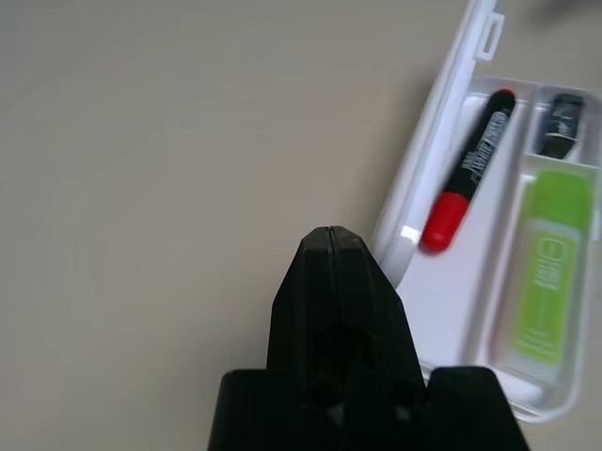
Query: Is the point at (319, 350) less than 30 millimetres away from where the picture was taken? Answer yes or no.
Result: no
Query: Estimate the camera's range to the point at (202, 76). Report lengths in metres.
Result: 0.305 metres
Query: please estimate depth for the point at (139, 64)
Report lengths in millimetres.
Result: 328 millimetres
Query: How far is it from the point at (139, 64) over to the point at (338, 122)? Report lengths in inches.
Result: 7.7 inches
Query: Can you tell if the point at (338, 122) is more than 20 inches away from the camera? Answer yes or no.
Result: no
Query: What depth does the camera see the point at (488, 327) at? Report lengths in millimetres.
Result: 171 millimetres
